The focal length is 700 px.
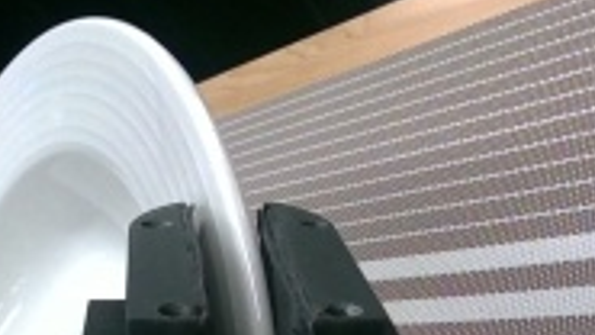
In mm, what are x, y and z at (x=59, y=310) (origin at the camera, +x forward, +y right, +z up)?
(193, -69, -41)

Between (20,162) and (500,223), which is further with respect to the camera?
(500,223)

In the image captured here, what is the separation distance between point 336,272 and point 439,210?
23.5 cm

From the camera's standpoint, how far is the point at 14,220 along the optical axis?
19.8cm

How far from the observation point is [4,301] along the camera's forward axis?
0.673 feet

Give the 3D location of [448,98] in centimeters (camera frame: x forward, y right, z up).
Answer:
(36.4, 7.2, 3.3)

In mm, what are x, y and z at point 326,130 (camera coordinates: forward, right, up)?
(411, 15, 21)

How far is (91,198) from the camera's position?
0.179 metres

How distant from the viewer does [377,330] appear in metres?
0.076

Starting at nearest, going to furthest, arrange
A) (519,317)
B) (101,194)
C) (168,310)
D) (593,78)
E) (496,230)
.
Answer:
(168,310), (101,194), (519,317), (496,230), (593,78)

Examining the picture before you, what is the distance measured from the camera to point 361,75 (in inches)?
16.88

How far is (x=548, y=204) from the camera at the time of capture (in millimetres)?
283

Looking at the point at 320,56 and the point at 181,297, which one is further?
the point at 320,56

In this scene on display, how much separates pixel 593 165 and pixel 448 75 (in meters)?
0.109

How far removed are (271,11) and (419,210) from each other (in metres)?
1.205

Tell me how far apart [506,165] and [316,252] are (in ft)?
0.770

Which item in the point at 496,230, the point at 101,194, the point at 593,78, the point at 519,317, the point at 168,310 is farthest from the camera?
the point at 593,78

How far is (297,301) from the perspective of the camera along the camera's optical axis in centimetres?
7.9

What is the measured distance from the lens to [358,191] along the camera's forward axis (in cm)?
35.6

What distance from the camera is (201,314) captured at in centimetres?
7.6

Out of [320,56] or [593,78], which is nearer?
[593,78]

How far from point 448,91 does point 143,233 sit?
0.969 ft

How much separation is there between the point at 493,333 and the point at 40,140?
17.0 centimetres
